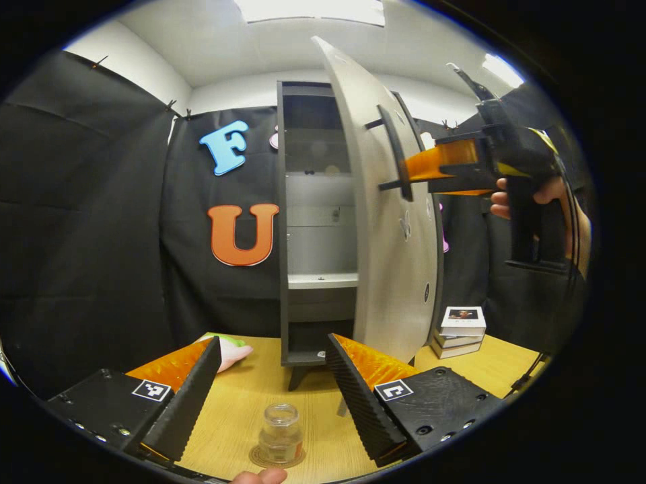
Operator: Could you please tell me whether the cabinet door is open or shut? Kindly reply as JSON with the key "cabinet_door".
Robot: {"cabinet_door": "open"}
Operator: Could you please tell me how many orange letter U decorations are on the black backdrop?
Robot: Just one.
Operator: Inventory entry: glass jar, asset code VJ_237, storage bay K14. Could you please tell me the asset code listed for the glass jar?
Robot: The asset code listed for the glass jar is VJ_237.
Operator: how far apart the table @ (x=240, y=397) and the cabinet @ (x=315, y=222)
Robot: 64.6 centimetres
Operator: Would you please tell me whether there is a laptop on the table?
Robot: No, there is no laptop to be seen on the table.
